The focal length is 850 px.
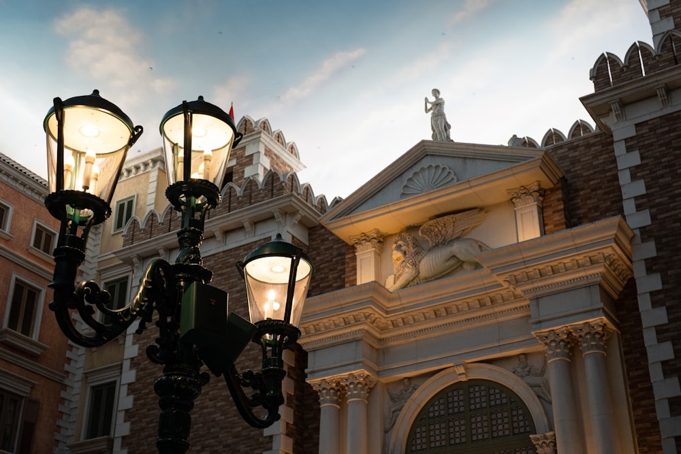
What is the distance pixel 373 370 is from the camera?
581 inches

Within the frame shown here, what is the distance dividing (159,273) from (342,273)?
1044 cm

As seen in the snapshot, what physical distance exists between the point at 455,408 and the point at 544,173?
4.22m

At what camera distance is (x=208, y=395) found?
54.1 ft

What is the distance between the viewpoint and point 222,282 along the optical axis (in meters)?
17.5

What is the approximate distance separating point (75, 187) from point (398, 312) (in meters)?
9.44

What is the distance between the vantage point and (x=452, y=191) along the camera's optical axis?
15.3 meters

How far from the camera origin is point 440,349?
14469 mm

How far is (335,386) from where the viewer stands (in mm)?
14750

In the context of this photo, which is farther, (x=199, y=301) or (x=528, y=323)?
(x=528, y=323)

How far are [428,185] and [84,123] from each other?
10.2m

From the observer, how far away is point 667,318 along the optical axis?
12211 mm

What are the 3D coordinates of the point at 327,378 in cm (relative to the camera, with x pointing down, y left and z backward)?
(262, 22, -1477)

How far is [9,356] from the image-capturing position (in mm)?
18812

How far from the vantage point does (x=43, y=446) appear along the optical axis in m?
19.1

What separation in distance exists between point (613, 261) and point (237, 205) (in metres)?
8.14

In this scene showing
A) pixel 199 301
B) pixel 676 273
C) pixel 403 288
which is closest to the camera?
pixel 199 301

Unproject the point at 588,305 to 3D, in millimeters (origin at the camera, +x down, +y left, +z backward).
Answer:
(1178, -3700, -12719)

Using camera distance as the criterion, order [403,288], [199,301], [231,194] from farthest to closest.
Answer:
[231,194], [403,288], [199,301]

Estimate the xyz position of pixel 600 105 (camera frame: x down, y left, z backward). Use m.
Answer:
(-2.03, -4.35, -14.29)

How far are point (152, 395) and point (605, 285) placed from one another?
9400mm

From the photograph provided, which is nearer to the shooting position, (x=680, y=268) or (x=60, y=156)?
(x=60, y=156)
